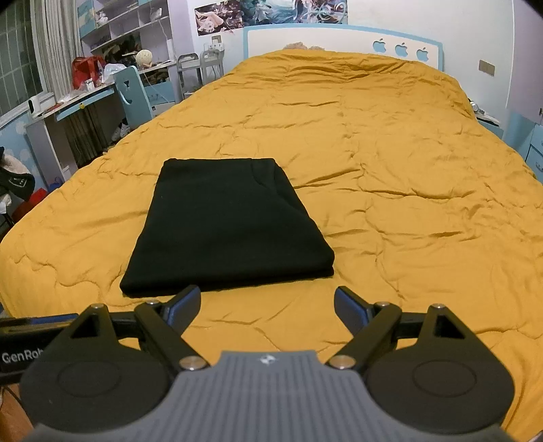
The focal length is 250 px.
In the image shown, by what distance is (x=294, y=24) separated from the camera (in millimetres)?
1564

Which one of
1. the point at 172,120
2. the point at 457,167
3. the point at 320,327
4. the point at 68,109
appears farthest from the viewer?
the point at 68,109

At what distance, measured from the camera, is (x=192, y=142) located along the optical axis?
714 millimetres

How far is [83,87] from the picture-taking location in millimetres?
1726

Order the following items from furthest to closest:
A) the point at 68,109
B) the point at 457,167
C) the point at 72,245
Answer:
the point at 68,109 > the point at 457,167 > the point at 72,245

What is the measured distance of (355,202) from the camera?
460 millimetres

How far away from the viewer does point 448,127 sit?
0.815 m

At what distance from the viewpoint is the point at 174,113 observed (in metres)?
0.982

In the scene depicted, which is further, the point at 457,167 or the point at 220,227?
the point at 457,167

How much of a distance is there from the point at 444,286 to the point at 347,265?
150mm

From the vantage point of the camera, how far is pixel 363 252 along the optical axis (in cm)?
36.6

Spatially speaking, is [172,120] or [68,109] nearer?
[172,120]

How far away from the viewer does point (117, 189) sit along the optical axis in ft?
1.749

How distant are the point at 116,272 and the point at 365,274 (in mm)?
367

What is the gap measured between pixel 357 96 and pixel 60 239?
4.475ft

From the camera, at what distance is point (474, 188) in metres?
0.467

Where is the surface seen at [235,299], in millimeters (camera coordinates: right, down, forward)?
(-45, 89, 313)

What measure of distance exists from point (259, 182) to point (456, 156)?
23.97 inches

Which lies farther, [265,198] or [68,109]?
[68,109]

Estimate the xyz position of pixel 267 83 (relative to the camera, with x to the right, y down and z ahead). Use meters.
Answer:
(-0.021, -0.866, 1.356)

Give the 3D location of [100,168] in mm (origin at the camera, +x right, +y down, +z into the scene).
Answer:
(-513, -182, 632)

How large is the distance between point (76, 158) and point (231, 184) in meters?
2.751

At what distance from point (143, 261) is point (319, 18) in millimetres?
2146
